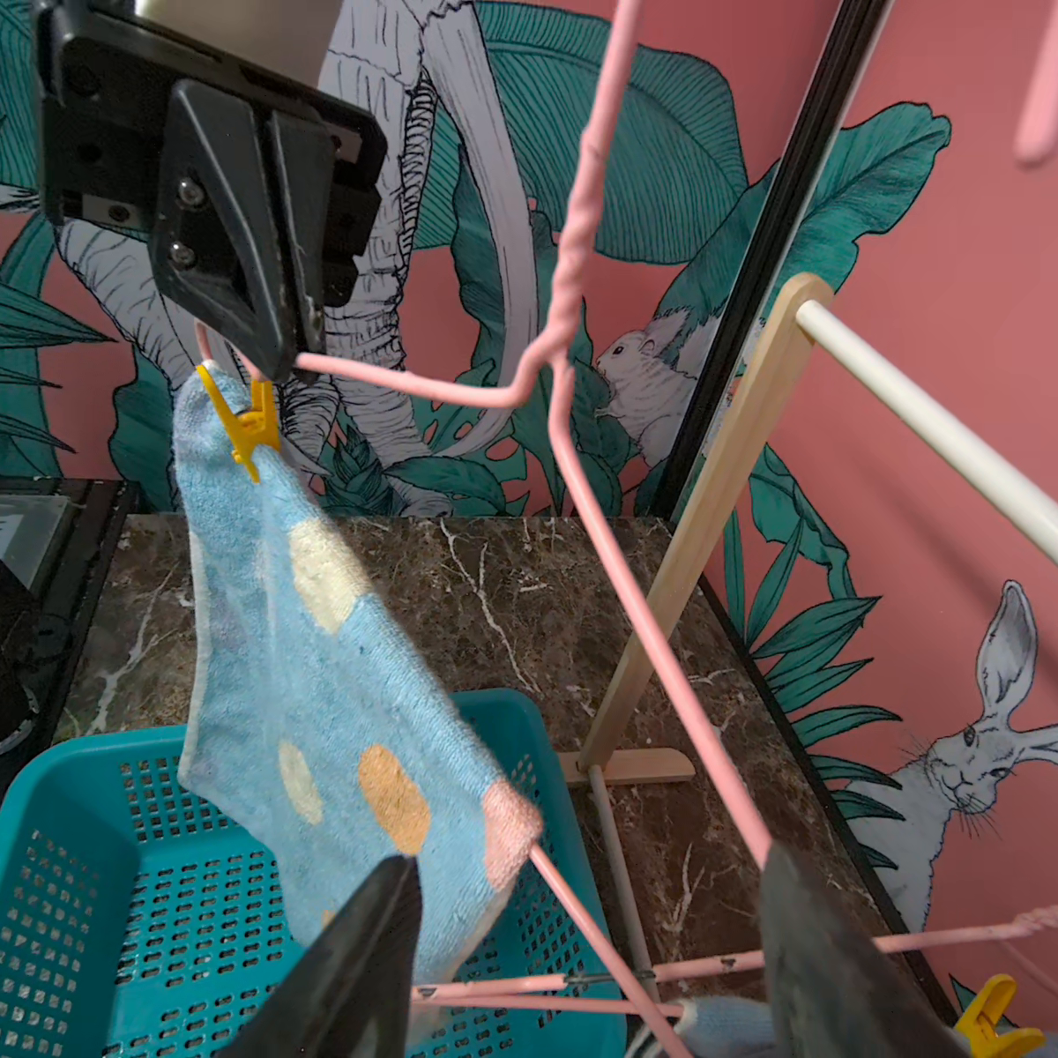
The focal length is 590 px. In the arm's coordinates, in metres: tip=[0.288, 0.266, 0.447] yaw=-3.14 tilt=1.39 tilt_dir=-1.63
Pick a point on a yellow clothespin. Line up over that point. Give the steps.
Yellow clothespin: pixel (238, 416)
Going straight down, the gripper lands: below the picture
Offset right in the picture ≈ -0.132 m
Offset up in the picture ≈ 0.175 m
Picture right, in the arm's axes = (cos(yaw), sin(yaw)) = (cos(-3.14), sin(-3.14)) = (-1.000, -0.002)
Picture up, in the arm's axes = (-sin(yaw), cos(yaw)) = (0.002, -1.000)
Move = offset right * picture right + offset up * picture up = -0.132 * (-1.000, -0.002) + 0.175 * (0.002, -1.000) = (0.132, -0.175) m
New position = tip + move = (0.288, 0.266) + (0.132, -0.175) = (0.420, 0.091) m
Length of the move = sqrt(0.132^2 + (-0.175)^2) = 0.219 m
Lined up before the move (within 0.02 m)? 0.219 >= 0.02, so no
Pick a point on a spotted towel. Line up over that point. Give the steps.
Spotted towel: pixel (309, 659)
Going straight down, the gripper lands: below the picture
Offset right in the picture ≈ -0.081 m
Offset up in the picture ≈ 0.117 m
Picture right, in the arm's axes = (cos(yaw), sin(yaw)) = (cos(-3.14), sin(-3.14)) = (-1.000, -0.002)
Picture up, in the arm's axes = (-sin(yaw), cos(yaw)) = (0.002, -1.000)
Move = offset right * picture right + offset up * picture up = -0.081 * (-1.000, -0.002) + 0.117 * (0.002, -1.000) = (0.081, -0.117) m
New position = tip + move = (0.288, 0.266) + (0.081, -0.117) = (0.369, 0.149) m
Length of the move = sqrt(0.081^2 + (-0.117)^2) = 0.142 m
Lined up before the move (within 0.02 m)? 0.142 >= 0.02, so no
